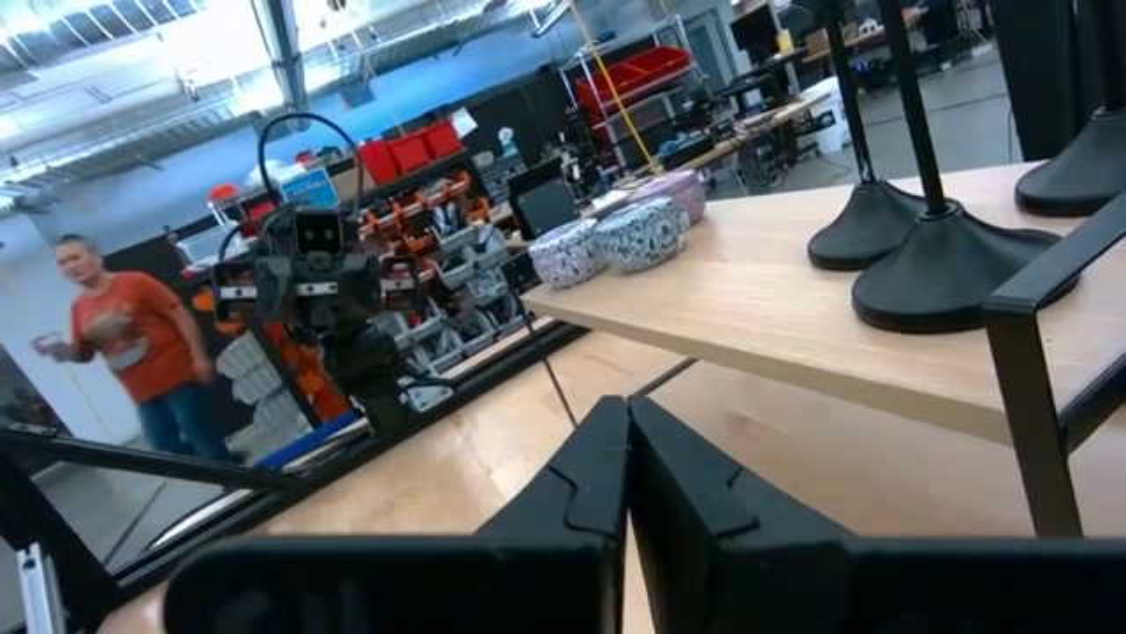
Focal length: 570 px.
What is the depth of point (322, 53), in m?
4.486
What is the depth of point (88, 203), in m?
4.101
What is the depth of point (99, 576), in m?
0.629
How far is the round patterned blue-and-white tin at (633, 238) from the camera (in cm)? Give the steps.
True size ≈ 6.4 cm
Edge pixels: (601, 250), (686, 221)
Apparent size = √((686 - 601)² + (250 - 221)²) = 90 px
Distance = focal length × true size / apparent size = 570 × 6.4 / 90 = 40.5 cm
